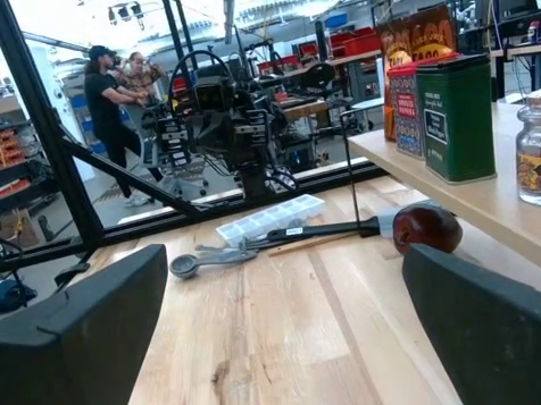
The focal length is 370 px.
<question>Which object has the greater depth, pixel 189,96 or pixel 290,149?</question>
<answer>pixel 290,149</answer>
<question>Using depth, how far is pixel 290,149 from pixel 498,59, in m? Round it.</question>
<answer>2.6 m</answer>
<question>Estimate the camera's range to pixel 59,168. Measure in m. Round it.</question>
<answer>0.7 m</answer>
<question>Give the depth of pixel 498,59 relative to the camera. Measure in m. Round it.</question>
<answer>3.8 m</answer>
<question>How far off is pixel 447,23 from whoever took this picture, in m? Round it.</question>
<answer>0.3 m</answer>
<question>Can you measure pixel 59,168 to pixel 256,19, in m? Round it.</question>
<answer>4.5 m</answer>
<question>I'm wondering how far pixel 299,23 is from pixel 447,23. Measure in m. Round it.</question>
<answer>5.0 m</answer>
